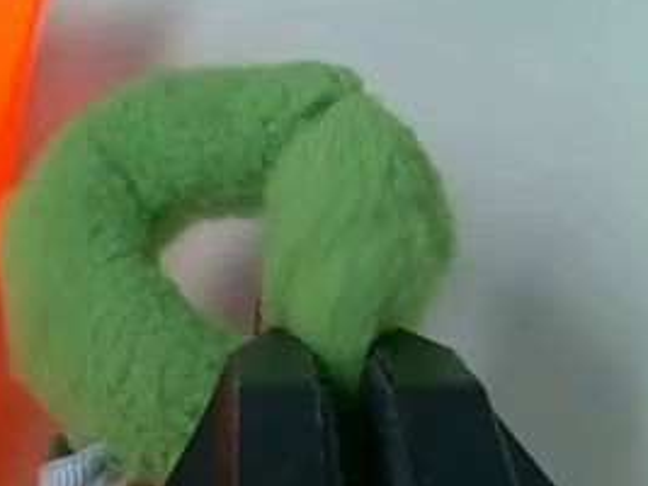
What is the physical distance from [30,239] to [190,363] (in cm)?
2.7

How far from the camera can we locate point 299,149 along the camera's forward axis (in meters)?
0.11

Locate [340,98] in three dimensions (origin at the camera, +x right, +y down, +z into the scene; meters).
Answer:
(0.002, -0.016, 0.112)

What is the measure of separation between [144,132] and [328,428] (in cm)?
5.4

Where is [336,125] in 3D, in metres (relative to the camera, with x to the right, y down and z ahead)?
(0.001, -0.013, 0.105)

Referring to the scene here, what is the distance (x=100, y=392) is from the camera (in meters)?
0.10

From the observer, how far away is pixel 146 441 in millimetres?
95

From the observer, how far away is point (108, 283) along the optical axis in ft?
0.34

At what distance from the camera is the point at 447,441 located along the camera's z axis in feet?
0.24

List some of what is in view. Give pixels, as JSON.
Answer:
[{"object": "green ring tag", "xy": [195, 258]}]

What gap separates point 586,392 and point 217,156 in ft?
0.24

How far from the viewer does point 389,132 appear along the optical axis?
10.3cm

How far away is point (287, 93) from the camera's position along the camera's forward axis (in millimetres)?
114

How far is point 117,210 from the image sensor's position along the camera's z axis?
11.1cm
